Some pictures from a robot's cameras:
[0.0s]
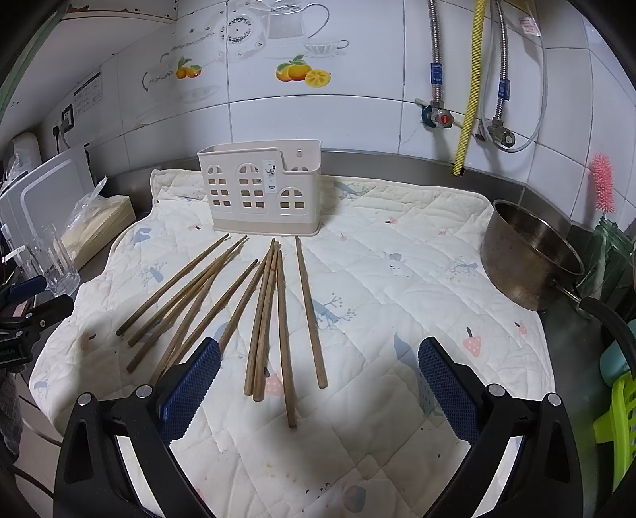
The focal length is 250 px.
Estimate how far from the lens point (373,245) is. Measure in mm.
366 millimeters

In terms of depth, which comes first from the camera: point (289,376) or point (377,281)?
point (289,376)

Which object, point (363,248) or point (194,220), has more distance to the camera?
point (194,220)

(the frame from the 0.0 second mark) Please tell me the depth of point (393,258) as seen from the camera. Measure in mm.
341 millimeters

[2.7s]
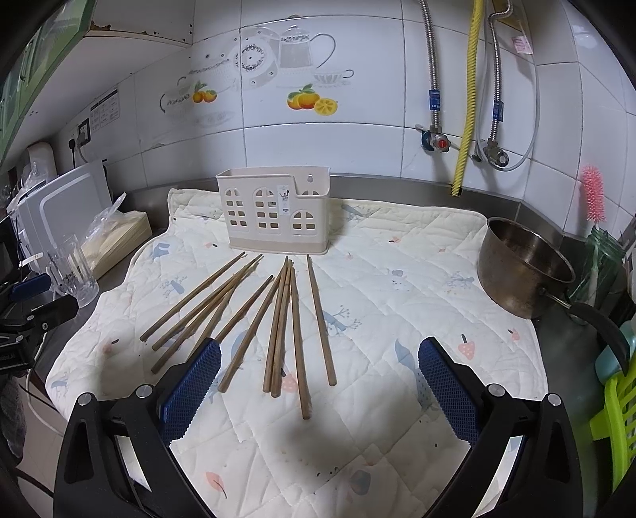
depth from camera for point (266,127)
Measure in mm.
437 millimeters

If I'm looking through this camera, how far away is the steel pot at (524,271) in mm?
243 millimeters

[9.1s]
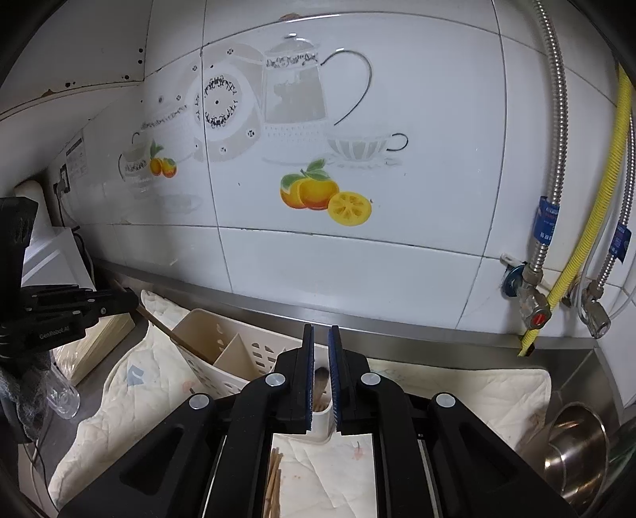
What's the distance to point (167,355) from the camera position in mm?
366 millimeters

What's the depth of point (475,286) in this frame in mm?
246 millimeters

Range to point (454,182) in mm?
199 millimeters

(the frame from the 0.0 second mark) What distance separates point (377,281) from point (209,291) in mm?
214 millimeters

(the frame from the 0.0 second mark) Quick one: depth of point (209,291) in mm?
290 millimeters

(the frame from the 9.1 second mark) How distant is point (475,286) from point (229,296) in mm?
341 millimeters

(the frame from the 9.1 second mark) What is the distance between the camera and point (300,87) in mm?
191 millimeters

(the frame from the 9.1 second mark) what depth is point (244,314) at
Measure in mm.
337 millimeters

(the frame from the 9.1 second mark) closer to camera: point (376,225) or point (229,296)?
point (376,225)

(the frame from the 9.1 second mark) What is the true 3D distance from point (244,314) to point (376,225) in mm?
219 millimeters

